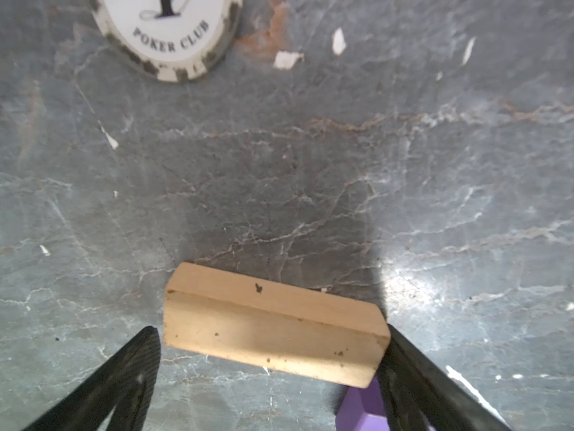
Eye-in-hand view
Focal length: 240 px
Prompt: If I drag the small purple wooden cube near column 361, row 415 straight away from the tan wood block near column 239, row 318, which way does it move in the image, left or right?
Response: right

Prompt: In a horizontally flipped copy of this image, which side of the small purple wooden cube near column 361, row 415 would the tan wood block near column 239, row 318 be on, right or left?
Response: right

